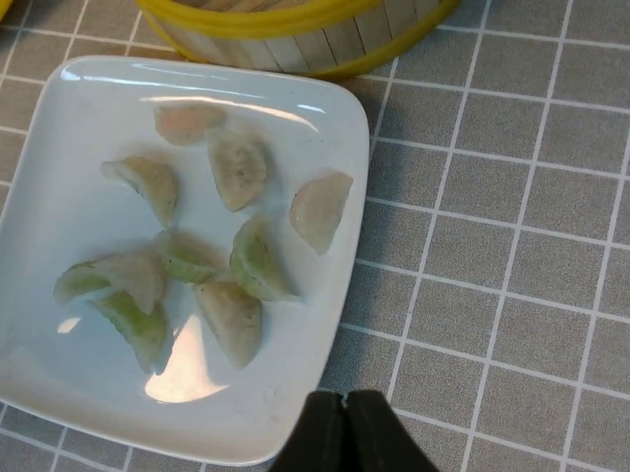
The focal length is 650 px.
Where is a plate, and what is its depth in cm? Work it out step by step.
Location: (47, 357)
Opposite edges: (117, 440), (226, 68)
Span in the image = sqrt((226 - 117)**2 + (440 - 68)**2) = 388 px
Actual span ~ 23.0 cm
Depth = focal length * actual span / span in the image = 650 * 23.0 / 388 = 38.5 cm
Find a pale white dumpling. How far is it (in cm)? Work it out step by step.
Location: (319, 200)
Opposite edges: (306, 241), (328, 175)
Span in the image = sqrt((328 - 306)**2 + (241 - 175)**2) = 70 px
Actual span ~ 4.0 cm
Depth = focal length * actual span / span in the image = 650 * 4.0 / 70 = 37.1 cm
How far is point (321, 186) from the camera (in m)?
0.367
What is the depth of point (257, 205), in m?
0.387
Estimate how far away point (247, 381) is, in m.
0.367
